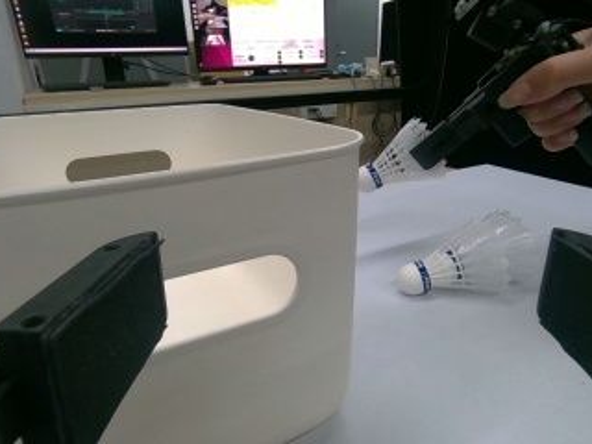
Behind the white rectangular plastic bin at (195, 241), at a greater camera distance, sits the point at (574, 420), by 6.9 centimeters.
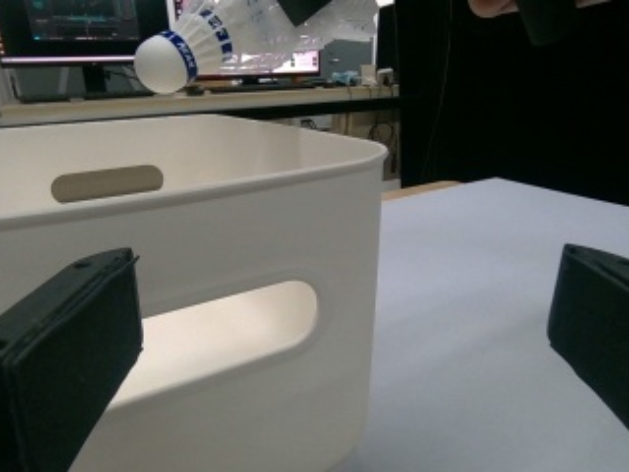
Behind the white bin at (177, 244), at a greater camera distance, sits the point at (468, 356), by 16.5 centimeters.
